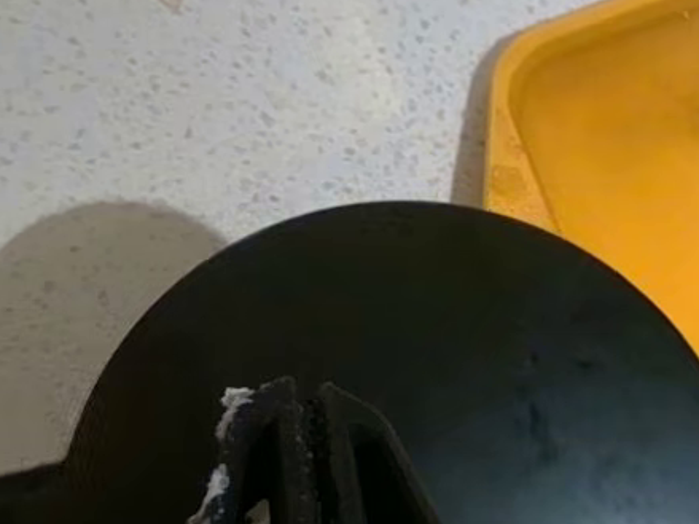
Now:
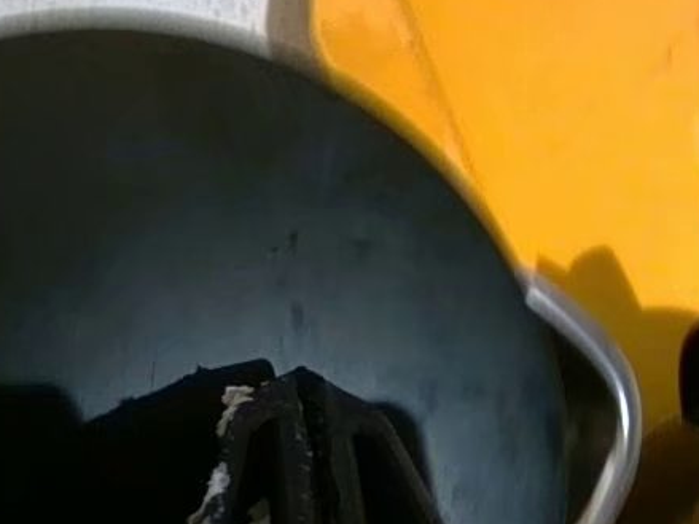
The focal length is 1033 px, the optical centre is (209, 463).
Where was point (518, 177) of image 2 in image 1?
hidden
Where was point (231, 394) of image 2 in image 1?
moved
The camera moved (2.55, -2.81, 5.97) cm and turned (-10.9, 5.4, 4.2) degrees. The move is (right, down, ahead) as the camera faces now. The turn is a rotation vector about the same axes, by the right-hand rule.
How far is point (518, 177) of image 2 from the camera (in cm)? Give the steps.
Same point in image 1: hidden, so can't triangulate
Depth ≈ 32.0 cm
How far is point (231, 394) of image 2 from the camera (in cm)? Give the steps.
Same point in image 1: it moved, so can't triangulate
Depth ≈ 12.2 cm
